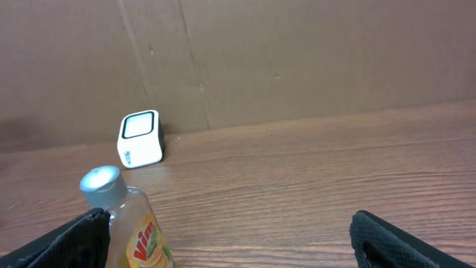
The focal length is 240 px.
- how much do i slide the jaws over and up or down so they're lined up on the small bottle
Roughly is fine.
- 9 centimetres to the left and 10 centimetres down should do it.
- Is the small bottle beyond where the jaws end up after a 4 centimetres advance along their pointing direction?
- Yes
